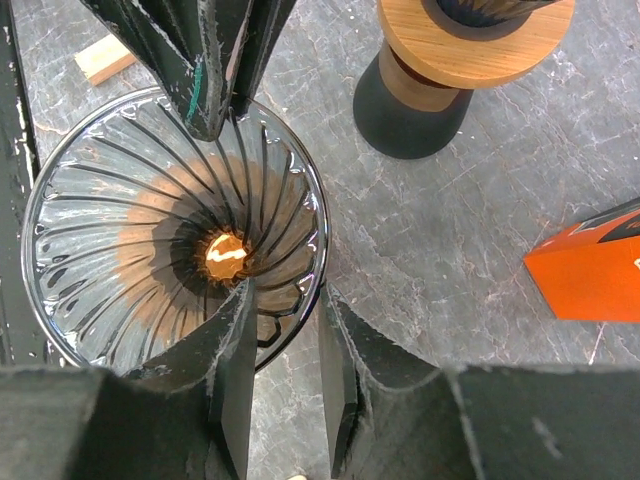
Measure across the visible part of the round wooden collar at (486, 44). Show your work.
Actual size ~ 8.3 cm
Endpoints: (389, 44), (557, 44)
Apparent size = 557 - 389 = 168 px
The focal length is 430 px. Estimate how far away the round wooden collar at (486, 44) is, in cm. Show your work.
Depth = focal length * actual size / apparent size = 430 * 8.3 / 168 = 21.2 cm
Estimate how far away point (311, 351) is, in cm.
33.6
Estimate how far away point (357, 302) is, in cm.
34.0
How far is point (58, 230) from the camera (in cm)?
16.0
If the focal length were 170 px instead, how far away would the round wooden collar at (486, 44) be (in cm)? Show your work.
Depth = focal length * actual size / apparent size = 170 * 8.3 / 168 = 8.4 cm
